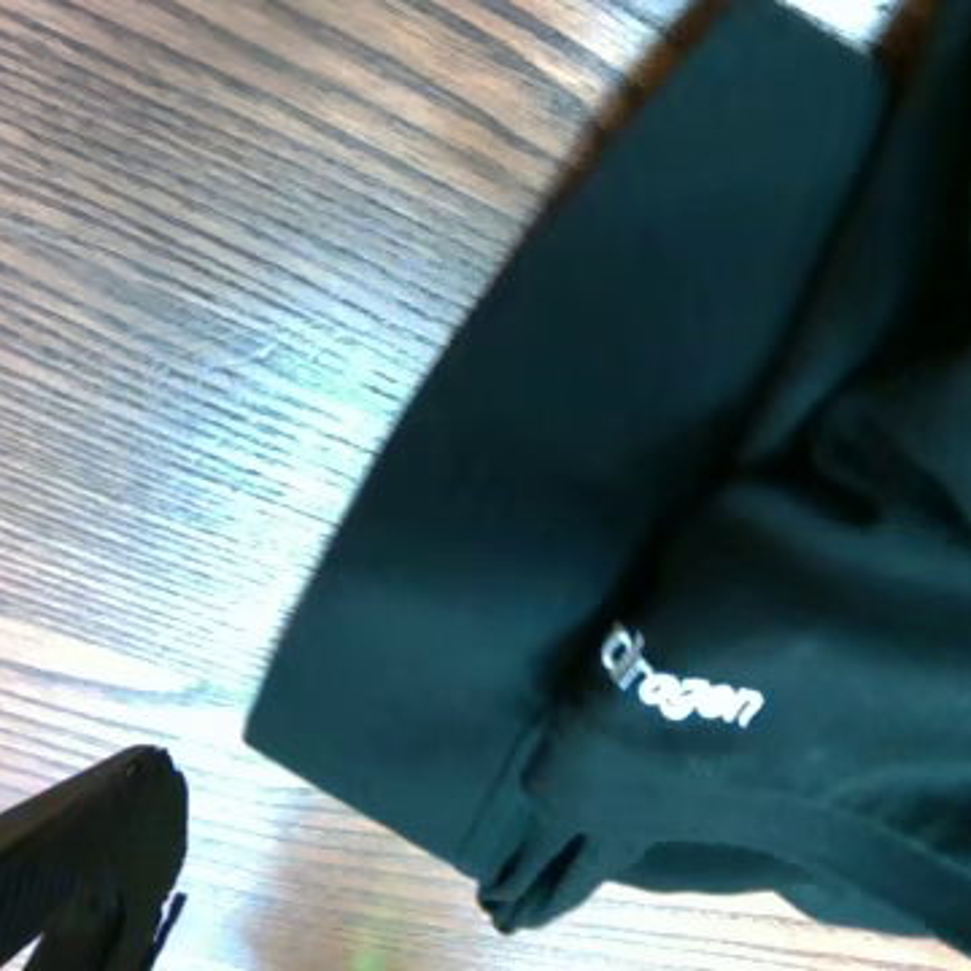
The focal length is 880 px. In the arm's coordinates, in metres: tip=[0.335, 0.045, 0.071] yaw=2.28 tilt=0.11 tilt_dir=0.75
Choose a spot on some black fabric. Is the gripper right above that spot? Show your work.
Black fabric: at (945, 408)
Spot straight below the gripper: (598, 441)
Offset right in the image ~ 0.055 m
Offset up in the image ~ 0.017 m
Image right, in the arm's axes = (cos(yaw), sin(yaw)) = (cos(2.28), sin(2.28)) = (-0.651, 0.759)
Image up, in the arm's axes = (-sin(yaw), cos(yaw)) = (-0.759, -0.651)
Move = offset right * image right + offset up * image up = 0.055 * (-0.651, 0.759) + 0.017 * (-0.759, -0.651) = (-0.049, 0.031) m
New position = tip + move = (0.335, 0.045) + (-0.049, 0.031) = (0.286, 0.076) m
Length of the move = sqrt((-0.049)**2 + 0.031**2) = 0.058 m
Lined up (within 0.02 m)? 0.058 >= 0.02, so no
